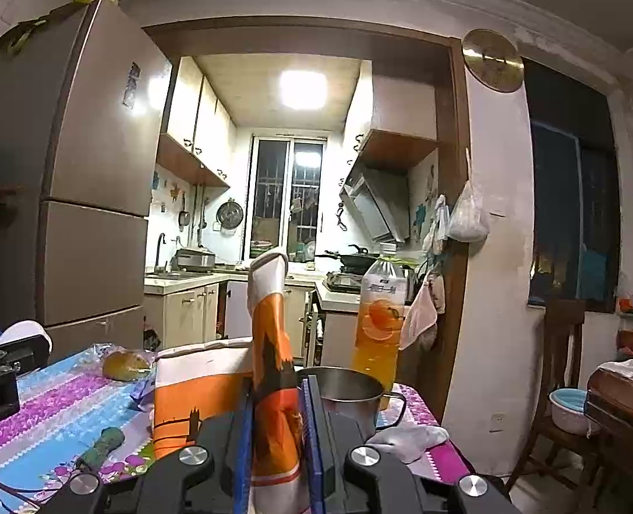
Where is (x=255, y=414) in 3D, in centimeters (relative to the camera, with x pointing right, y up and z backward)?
(-1.6, -4.2, -8.9)

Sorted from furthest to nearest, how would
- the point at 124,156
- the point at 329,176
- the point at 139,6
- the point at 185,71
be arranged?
the point at 329,176
the point at 185,71
the point at 139,6
the point at 124,156

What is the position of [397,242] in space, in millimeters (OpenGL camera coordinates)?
(538, 102, -2335)

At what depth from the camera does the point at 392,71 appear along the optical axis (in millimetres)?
1691

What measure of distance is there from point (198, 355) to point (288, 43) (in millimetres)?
1850

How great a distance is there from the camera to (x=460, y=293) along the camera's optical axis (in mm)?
1426

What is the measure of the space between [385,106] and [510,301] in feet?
3.644

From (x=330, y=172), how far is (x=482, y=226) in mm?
2413

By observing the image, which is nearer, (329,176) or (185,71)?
(185,71)

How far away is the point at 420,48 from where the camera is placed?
58.19 inches

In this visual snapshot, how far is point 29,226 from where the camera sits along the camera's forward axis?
728 millimetres

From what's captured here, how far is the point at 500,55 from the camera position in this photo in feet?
4.588

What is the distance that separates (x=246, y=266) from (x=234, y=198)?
69.3cm

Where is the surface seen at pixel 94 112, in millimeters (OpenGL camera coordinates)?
(-637, 450, -843)

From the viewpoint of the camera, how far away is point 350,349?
5.468ft

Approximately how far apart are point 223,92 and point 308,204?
57.38 inches

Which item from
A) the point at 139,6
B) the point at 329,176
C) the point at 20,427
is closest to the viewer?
the point at 20,427

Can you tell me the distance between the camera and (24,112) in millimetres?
730

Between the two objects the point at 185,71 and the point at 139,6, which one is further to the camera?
the point at 185,71

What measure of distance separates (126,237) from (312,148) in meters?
2.772

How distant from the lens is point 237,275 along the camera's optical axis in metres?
3.122

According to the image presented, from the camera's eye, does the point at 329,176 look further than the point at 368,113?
Yes

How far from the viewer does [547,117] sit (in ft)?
5.007
